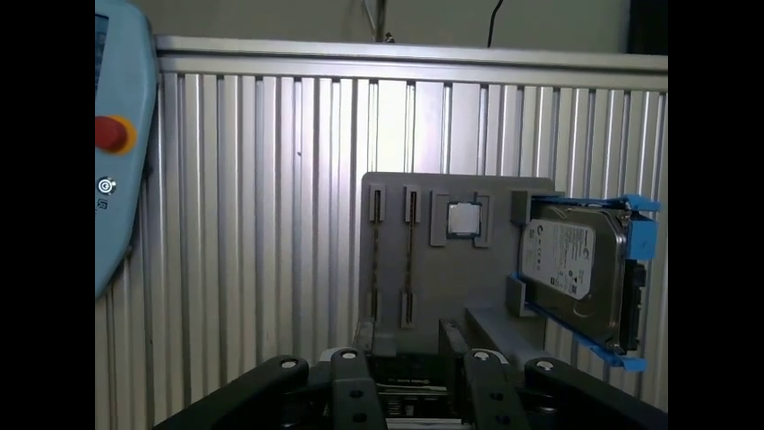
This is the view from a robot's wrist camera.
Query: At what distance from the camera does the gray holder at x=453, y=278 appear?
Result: Somewhere near 38.1cm.
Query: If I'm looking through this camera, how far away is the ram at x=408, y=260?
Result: Close to 37.6cm.
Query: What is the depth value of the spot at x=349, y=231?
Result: Its depth is about 38.1cm.
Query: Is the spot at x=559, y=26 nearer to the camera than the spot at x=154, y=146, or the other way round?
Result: The spot at x=154, y=146 is closest.
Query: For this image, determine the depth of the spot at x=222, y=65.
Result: It's 36.2cm away.
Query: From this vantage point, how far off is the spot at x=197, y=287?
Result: About 37.8cm from the camera.
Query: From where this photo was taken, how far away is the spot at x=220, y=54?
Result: Roughly 36.1cm from the viewpoint.
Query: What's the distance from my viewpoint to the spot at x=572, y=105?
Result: Maybe 38.1cm.
